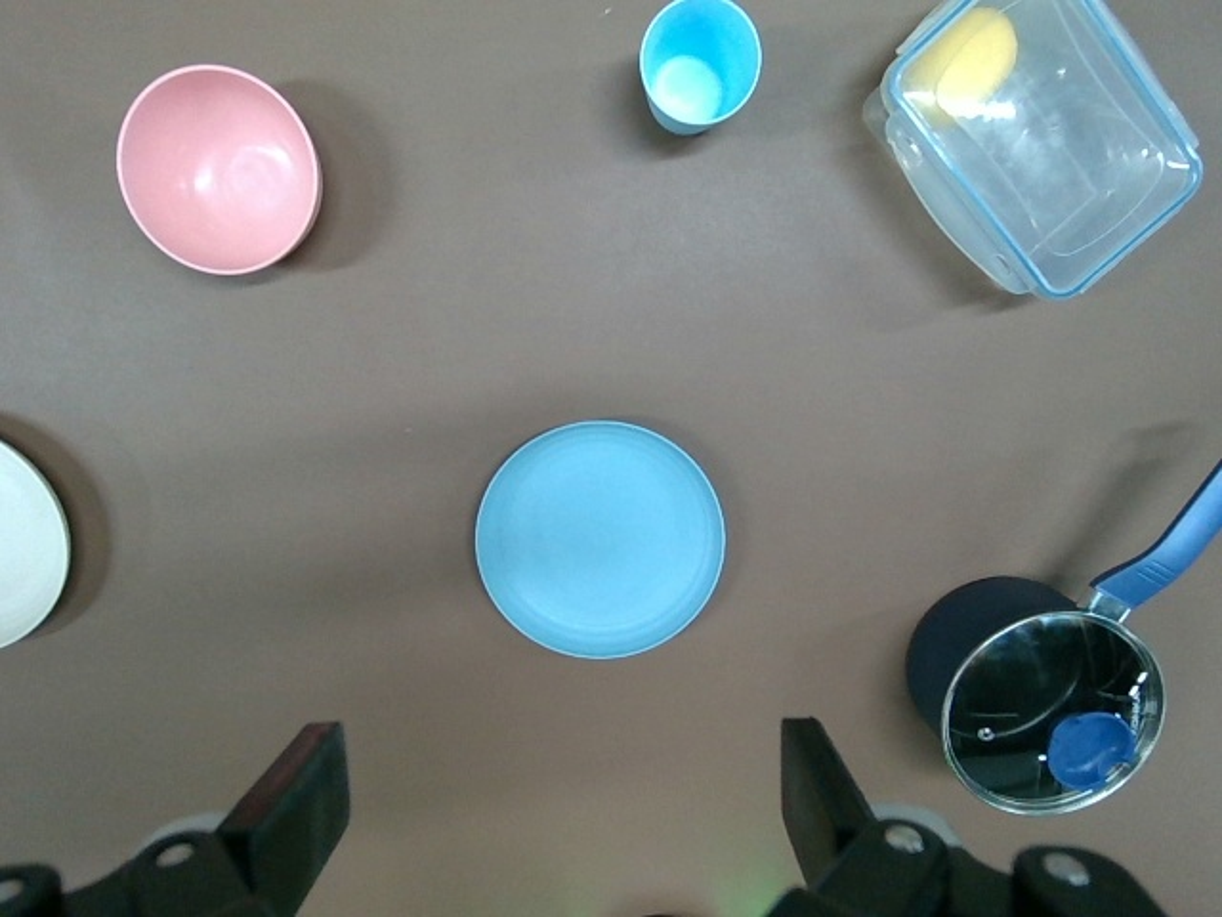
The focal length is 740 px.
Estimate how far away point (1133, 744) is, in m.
0.53
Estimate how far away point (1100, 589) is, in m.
0.56
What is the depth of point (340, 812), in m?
0.15
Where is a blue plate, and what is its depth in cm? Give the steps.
Location: (600, 539)
Edge pixels: (474, 540), (726, 540)
Size in pixels = 726 - 474 = 252 px
Actual size ≈ 20.7 cm
Distance = focal length × actual size / size in pixels = 740 × 20.7 / 252 = 60.8 cm
